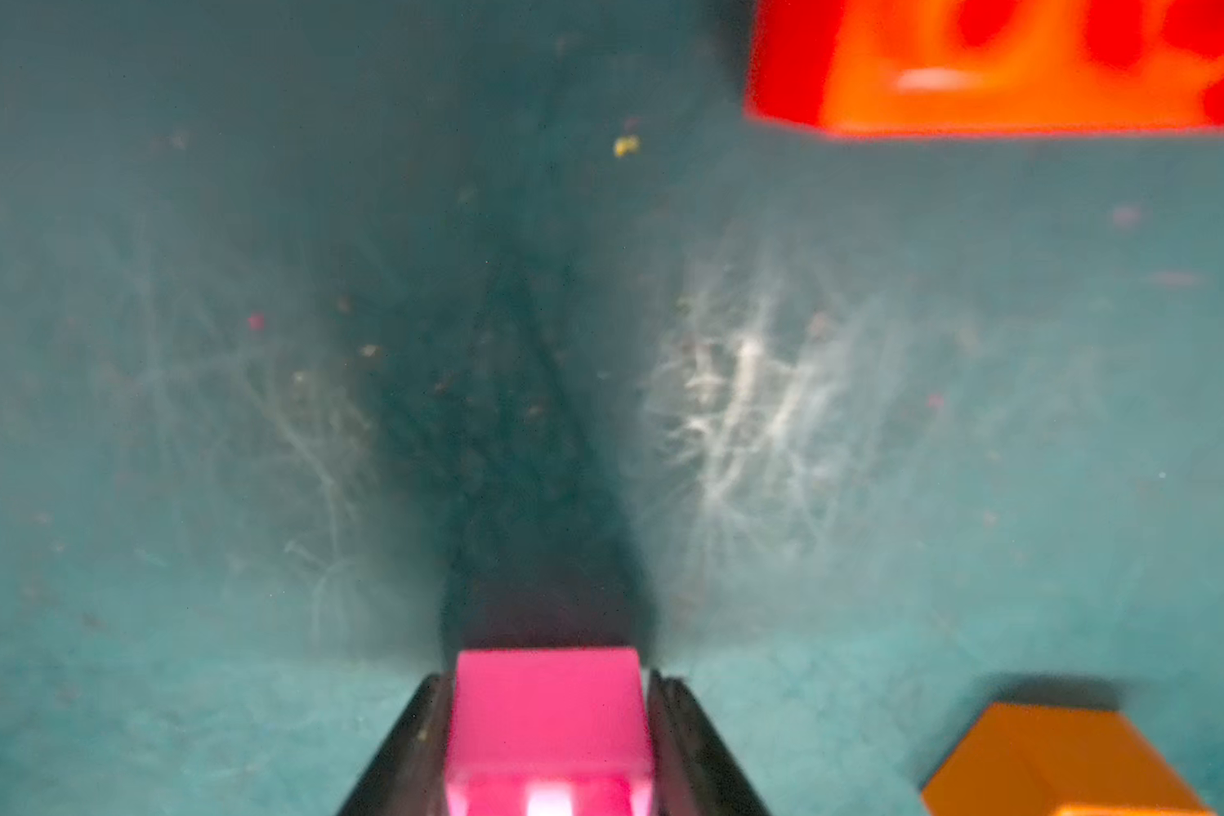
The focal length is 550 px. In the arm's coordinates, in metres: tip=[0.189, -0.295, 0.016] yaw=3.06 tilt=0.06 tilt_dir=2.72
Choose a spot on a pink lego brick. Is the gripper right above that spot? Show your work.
Pink lego brick: at (548, 732)
Where the gripper would land: (556, 709)
Offset right in the image ≈ -0.002 m
Offset up in the image ≈ 0.008 m (measured in the arm's xy plane; from this camera angle, the point appears below the landing spot)
Image right, in the arm's axes = (cos(yaw), sin(yaw)) = (cos(3.06), sin(3.06)) = (-0.997, 0.082)
Image up, in the arm's axes = (-sin(yaw), cos(yaw)) = (-0.082, -0.997)
Move = offset right × image right + offset up × image up = -0.002 × (-0.997, 0.082) + 0.008 × (-0.082, -0.997) = (0.001, -0.008) m
New position = tip + move = (0.189, -0.295) + (0.001, -0.008) = (0.190, -0.303) m
Length of the move = √(0.001² + (-0.008)²) = 0.008 m
Lined up (within 0.02 m)? 0.008 < 0.02, so yes
